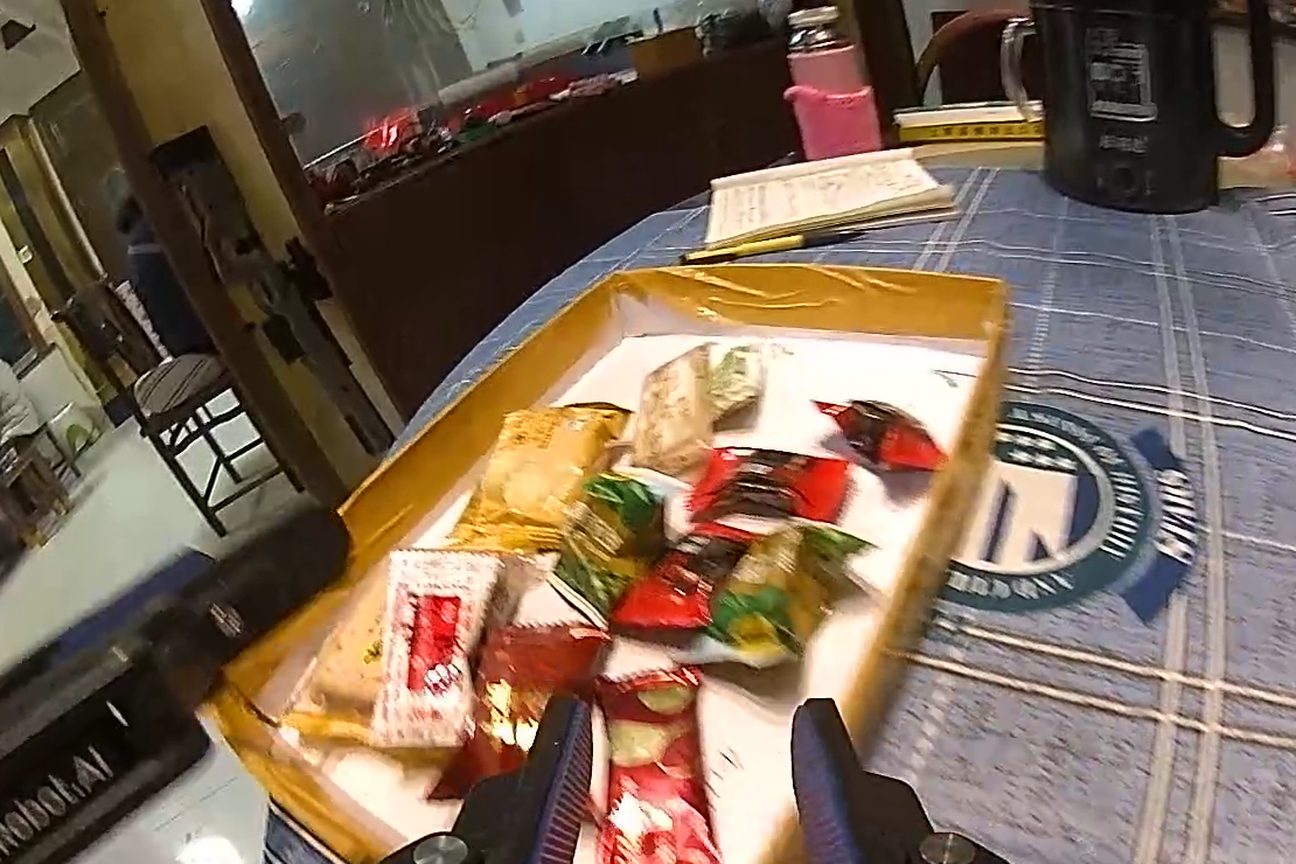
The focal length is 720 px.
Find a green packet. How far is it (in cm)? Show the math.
Position in the image: (618, 522)
Edge pixels: (572, 507), (646, 570)
Size in the image = √((646 − 572)² + (570 − 507)²) = 97 px
Actual size ≈ 3.4 cm
Distance from the camera = focal length × actual size / size in the image = 720 × 3.4 / 97 = 25.2 cm
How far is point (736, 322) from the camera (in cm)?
38.0
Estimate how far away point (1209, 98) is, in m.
0.349
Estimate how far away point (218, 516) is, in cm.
210.6
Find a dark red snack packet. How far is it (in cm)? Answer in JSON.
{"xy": [656, 849], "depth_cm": 17.7}
